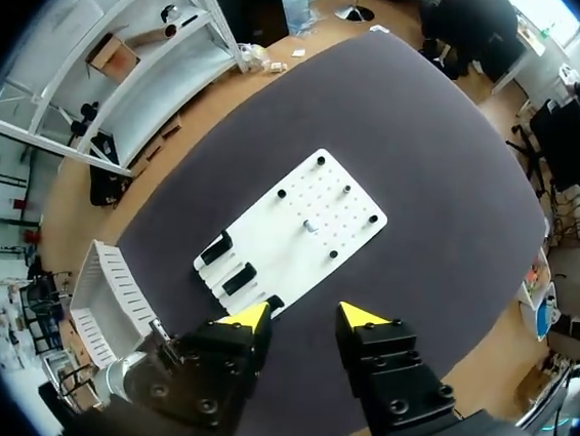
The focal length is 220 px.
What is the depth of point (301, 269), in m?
0.326
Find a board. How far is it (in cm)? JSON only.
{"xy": [343, 198], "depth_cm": 33.0}
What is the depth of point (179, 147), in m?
1.178
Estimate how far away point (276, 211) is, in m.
0.334
